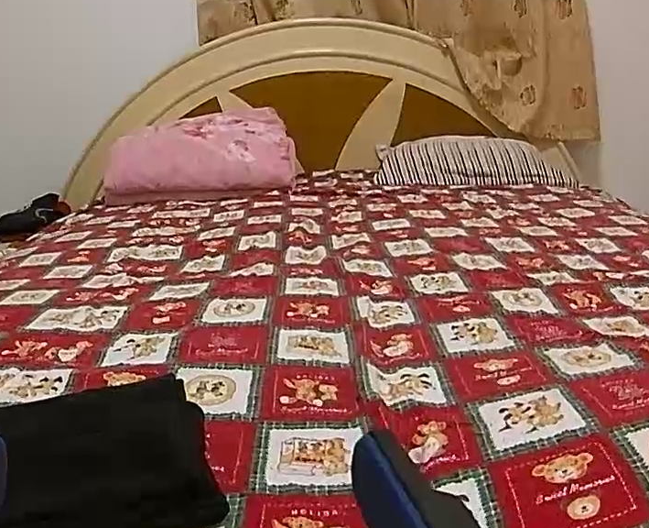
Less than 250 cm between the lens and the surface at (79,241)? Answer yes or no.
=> Yes
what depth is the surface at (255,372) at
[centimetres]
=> The depth is 53.3 cm.
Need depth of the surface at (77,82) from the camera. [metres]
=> 1.968 m.
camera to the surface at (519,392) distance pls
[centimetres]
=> I'd say 45.6 cm.
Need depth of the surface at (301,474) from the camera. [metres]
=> I'd estimate 0.382 m.
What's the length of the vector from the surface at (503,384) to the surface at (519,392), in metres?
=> About 0.024 m.
